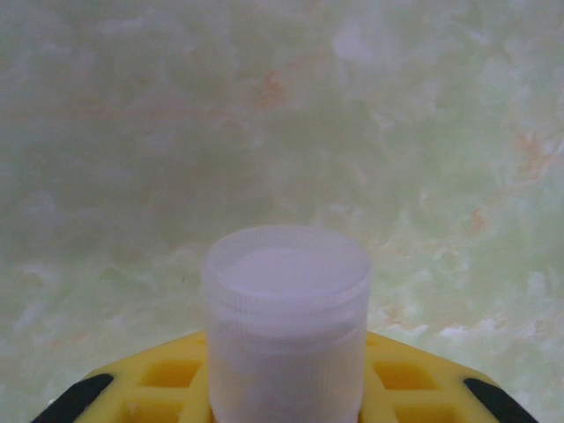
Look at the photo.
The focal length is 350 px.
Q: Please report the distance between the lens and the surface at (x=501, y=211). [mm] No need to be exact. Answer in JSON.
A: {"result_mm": 180}
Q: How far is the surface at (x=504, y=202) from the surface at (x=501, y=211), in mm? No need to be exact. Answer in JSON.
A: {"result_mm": 5}
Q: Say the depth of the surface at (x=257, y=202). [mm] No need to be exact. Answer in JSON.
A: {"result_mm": 145}
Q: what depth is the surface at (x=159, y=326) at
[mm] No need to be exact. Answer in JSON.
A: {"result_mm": 138}
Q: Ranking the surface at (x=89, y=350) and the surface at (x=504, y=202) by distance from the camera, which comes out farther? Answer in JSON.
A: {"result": "surface at (x=504, y=202)"}
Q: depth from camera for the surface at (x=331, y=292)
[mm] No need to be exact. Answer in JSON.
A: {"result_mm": 46}
